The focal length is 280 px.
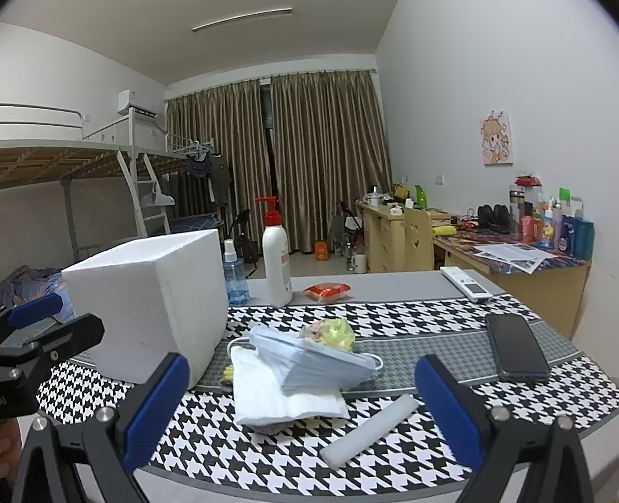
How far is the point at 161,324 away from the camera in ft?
0.808

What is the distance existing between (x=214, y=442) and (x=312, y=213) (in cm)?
383.9

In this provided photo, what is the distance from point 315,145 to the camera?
12.354ft

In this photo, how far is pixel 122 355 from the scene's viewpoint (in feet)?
0.852

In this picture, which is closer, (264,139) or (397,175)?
(397,175)

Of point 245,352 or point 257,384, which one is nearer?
point 257,384

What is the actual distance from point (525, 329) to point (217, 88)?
4.604 m

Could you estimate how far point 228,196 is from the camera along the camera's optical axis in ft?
12.613

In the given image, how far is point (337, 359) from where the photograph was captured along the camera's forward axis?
23.6cm

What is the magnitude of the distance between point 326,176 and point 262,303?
3.549 meters

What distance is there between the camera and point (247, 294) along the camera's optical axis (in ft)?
1.755

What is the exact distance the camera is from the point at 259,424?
0.194 m

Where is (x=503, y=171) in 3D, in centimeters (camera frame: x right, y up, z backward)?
(109.2, 47.9, -121.2)

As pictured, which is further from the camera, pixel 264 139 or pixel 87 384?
pixel 264 139

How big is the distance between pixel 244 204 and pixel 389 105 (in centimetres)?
254.5

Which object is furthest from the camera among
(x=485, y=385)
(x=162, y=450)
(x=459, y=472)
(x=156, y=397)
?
(x=485, y=385)

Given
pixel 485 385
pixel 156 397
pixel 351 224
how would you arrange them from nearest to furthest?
pixel 156 397, pixel 485 385, pixel 351 224

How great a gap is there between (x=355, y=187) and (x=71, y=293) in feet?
12.727

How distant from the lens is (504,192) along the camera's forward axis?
124.0 centimetres

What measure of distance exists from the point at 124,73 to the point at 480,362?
443.8cm

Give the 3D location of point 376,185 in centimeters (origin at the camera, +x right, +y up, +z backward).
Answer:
(95.1, 94.4, -374.1)

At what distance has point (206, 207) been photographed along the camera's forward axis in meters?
3.986

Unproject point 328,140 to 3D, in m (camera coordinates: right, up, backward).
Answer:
(0.285, 1.615, -3.731)
